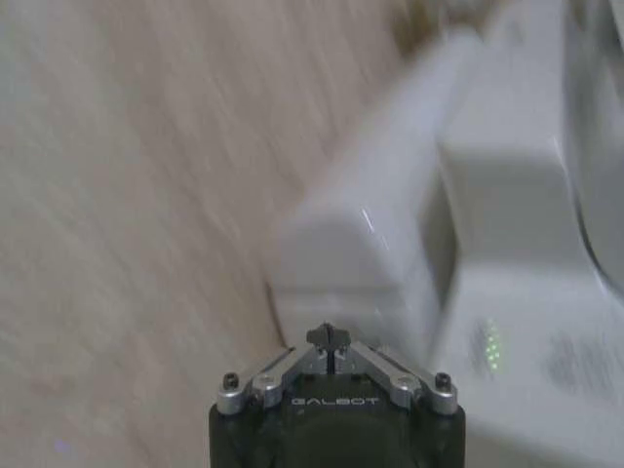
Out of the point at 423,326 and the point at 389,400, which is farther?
the point at 423,326

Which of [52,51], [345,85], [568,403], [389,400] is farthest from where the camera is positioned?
[345,85]

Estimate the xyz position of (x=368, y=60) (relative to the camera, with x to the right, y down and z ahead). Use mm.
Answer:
(115, -294, 699)

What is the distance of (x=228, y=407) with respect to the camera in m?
0.113

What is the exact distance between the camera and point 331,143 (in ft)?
1.865

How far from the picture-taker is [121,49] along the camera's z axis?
0.314 meters

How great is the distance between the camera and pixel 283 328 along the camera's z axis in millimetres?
370

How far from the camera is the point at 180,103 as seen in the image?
0.357 meters

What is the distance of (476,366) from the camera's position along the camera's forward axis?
0.203m

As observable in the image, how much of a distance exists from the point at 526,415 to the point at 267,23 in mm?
474

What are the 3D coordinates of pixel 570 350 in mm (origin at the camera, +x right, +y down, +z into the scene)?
(152, 50, 188)

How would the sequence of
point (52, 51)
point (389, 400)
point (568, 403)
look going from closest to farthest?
point (389, 400), point (568, 403), point (52, 51)

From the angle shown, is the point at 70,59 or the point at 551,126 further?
the point at 70,59

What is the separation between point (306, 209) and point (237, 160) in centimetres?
15.0

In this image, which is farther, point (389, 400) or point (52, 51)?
point (52, 51)

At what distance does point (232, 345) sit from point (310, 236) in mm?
155

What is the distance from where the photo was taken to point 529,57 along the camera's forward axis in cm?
26.9

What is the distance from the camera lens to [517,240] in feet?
0.741

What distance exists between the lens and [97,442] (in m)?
0.270

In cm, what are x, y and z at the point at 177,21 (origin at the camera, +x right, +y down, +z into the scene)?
(-15.9, -18.7, 36.3)

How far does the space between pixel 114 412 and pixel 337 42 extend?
0.566 metres

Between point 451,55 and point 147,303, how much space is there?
0.477 metres

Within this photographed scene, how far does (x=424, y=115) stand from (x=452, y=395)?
0.299 meters
